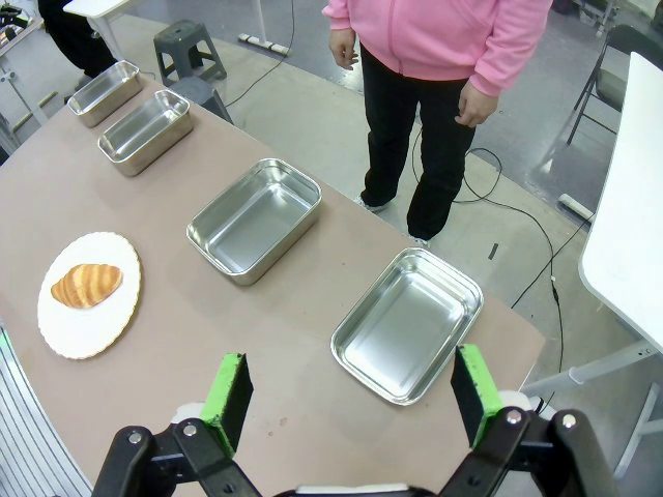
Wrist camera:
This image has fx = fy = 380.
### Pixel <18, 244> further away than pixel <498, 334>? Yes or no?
yes

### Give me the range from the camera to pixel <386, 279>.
0.478 m

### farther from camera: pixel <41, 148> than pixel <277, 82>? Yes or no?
no

